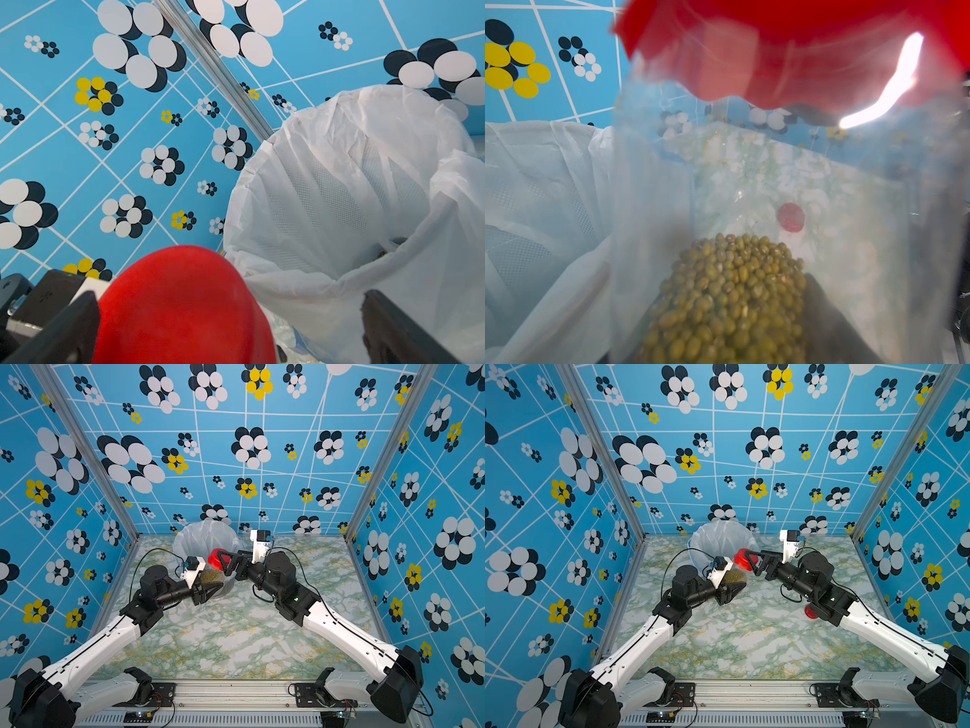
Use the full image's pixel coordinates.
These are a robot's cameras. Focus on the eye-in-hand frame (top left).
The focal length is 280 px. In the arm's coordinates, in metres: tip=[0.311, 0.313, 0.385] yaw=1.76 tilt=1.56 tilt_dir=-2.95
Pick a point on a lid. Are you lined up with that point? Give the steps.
Lid: pixel (185, 327)
Where the gripper would land if lowered straight down: (225, 306)
Gap right in the picture ≈ -0.012 m
Gap up in the picture ≈ -0.007 m
Picture right, in the arm's axes = (cos(yaw), sin(yaw)) = (cos(1.76), sin(1.76)) = (-0.188, 0.982)
Picture up, in the arm's axes = (-sin(yaw), cos(yaw)) = (-0.982, -0.188)
Move = gap right · picture right + gap up · picture up = -0.012 · (-0.188, 0.982) + (-0.007) · (-0.982, -0.188) = (0.009, -0.010) m
New position = tip + move = (0.311, 0.313) + (0.009, -0.010) = (0.320, 0.303) m
Length of the move = √(0.009² + (-0.010)²) = 0.013 m
Lined up (within 0.02 m)? 0.013 < 0.02, so yes
